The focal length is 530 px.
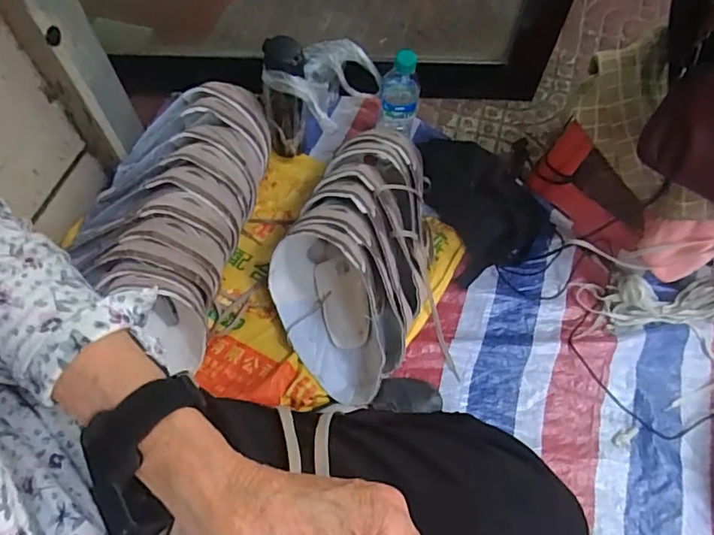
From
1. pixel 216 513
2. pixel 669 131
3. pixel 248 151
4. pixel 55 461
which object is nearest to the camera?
pixel 216 513

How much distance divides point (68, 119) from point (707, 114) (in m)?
0.861

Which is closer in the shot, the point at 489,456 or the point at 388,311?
the point at 489,456

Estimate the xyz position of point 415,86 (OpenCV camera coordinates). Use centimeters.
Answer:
(10.1, -31.4, 91.3)

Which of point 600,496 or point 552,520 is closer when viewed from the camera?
point 552,520

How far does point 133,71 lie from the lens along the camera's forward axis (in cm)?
94.1

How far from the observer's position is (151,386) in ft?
0.865

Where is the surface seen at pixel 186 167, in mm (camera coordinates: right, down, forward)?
(-248, -146, 765)

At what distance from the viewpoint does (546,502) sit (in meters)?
0.311

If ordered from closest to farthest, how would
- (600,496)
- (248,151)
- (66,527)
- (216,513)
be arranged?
(216,513)
(66,527)
(600,496)
(248,151)

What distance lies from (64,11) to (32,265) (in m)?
0.555

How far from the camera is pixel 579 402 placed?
80.9cm

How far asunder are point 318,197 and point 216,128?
0.210 meters

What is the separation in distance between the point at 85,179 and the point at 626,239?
0.876 metres

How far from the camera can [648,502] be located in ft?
2.463

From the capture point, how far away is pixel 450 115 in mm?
1111

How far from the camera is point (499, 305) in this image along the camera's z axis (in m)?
0.879

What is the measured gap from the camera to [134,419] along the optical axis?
0.834 feet

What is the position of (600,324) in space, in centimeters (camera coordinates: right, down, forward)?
(40.4, 9.4, 87.3)

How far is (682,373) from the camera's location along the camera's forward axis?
843 mm

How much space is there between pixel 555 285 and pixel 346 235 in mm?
412

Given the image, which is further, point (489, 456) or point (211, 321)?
point (211, 321)

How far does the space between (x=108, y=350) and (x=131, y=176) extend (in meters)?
0.591
